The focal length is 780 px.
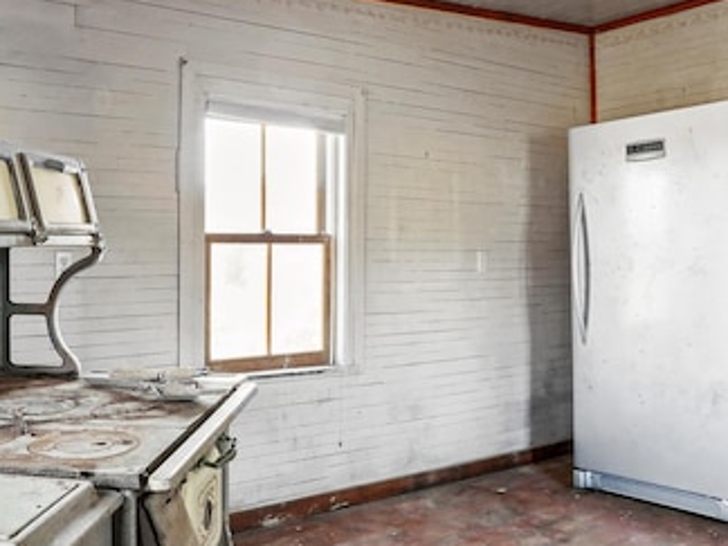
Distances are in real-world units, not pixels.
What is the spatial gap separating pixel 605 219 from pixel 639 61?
4.23ft

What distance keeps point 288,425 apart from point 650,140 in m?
2.31

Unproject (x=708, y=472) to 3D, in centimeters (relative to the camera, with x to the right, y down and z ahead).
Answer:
(160, 94, 395)

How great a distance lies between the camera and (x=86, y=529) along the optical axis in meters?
1.29

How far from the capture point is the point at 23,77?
3.07 metres

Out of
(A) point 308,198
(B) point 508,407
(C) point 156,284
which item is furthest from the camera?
(B) point 508,407

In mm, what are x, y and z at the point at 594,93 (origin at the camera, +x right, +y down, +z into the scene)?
(1451, -1156, 5247)

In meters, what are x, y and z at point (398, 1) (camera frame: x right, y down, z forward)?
(0.17, -1.47, 4.27)

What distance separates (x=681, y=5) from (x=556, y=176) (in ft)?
3.85

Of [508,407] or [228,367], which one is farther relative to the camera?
[508,407]

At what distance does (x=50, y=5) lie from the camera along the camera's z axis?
10.3 ft

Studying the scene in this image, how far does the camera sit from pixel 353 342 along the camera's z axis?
409 centimetres

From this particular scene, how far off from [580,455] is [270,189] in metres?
2.22

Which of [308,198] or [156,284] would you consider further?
[308,198]

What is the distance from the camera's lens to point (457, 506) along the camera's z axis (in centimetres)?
410

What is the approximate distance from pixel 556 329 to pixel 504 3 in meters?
1.99

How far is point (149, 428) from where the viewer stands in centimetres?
178

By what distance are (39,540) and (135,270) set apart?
2295 millimetres

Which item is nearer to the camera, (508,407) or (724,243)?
(724,243)

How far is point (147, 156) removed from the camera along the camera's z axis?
3.38 m

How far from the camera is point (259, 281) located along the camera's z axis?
3863 mm

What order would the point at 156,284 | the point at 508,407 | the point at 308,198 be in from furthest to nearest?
the point at 508,407 → the point at 308,198 → the point at 156,284

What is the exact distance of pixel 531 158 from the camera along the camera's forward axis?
4907 mm
